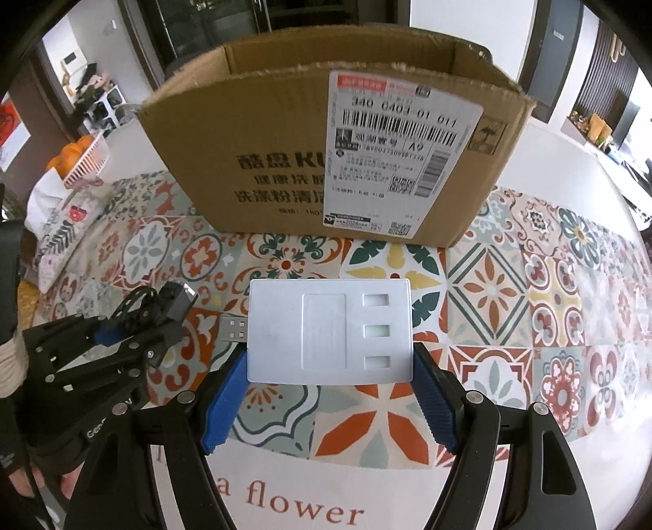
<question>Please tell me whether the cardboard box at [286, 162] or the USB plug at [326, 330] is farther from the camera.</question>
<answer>the cardboard box</answer>
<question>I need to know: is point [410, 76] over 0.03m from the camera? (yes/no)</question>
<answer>yes</answer>
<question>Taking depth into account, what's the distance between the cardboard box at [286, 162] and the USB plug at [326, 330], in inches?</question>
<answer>4.1in</answer>
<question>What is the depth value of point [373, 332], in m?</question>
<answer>0.108m</answer>
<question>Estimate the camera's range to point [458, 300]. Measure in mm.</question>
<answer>191mm</answer>
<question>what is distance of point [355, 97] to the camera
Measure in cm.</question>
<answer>9.5cm</answer>
